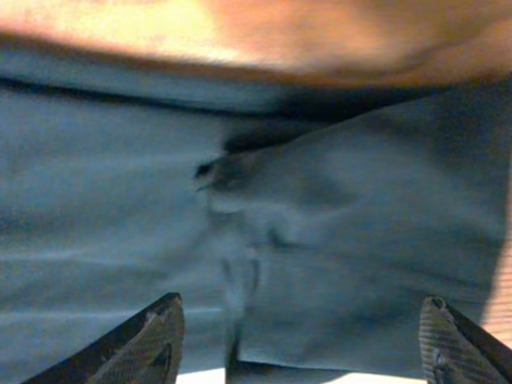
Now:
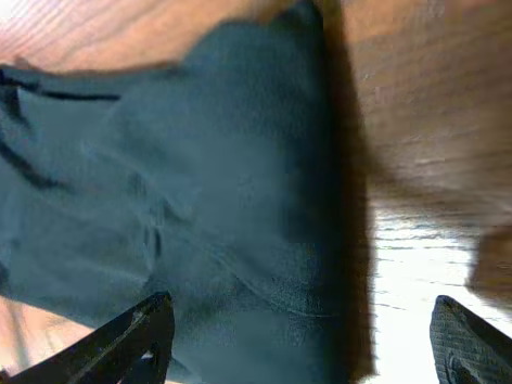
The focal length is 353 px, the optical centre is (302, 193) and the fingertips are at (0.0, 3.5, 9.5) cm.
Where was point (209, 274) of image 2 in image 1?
[350, 292]
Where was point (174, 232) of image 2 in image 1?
[283, 259]
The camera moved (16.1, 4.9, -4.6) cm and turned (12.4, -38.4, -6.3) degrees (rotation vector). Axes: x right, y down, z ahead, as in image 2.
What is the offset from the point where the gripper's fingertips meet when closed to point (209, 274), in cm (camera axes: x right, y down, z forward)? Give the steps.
Match in image 1: (350, 292)
Lens distortion: small
Corrected for the turn = (350, 292) rotated by (-12.4, 38.4, 6.3) degrees = (672, 479)
Parallax in x = 672 - 209 = 463 px
Pixels from centre = 672 - 302 = 370 px
Depth = (focal length * move right - pixels from centre * move ahead) / parallax = (353 * 16.1 - 370 * (-4.6)) / 463 = (5683.3 - (-1702)) / 463 = 7385.3 / 463 = 16.0 cm
Right of the camera = (x - centre x) * depth / focal length = (209 - 302) * 16.0 / 353 = -4.2 cm
Down from the camera = (y - centre y) * depth / focal length = (274 - 193) * 16.0 / 353 = 3.7 cm
Offset = (right, down, depth) - fingertips = (-4.2, 3.7, 16.0) - (0.0, 3.5, 9.5) = (-4.2, 0.2, 6.5) cm
Between the fingers? no
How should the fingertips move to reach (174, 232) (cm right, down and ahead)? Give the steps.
Match in image 1: (283, 259)
Lens distortion: small
Corrected for the turn = (283, 259) rotated by (-12.4, 38.4, 6.3) degrees = (546, 384)
Parallax in x = 546 - 174 = 372 px
Pixels from centre = 546 - 302 = 244 px
Depth = (focal length * move right - pixels from centre * move ahead) / parallax = (353 * 16.1 - 244 * (-4.6)) / 372 = (5683.3 - (-1122.4)) / 372 = 6805.7 / 372 = 18.3 cm
Right of the camera = (x - centre x) * depth / focal length = (174 - 302) * 18.3 / 353 = -6.6 cm
Down from the camera = (y - centre y) * depth / focal length = (232 - 193) * 18.3 / 353 = 2.0 cm
Offset = (right, down, depth) - fingertips = (-6.6, 2.0, 18.3) - (0.0, 3.5, 9.5) = (-6.6, -1.5, 8.8) cm
Between the fingers? no
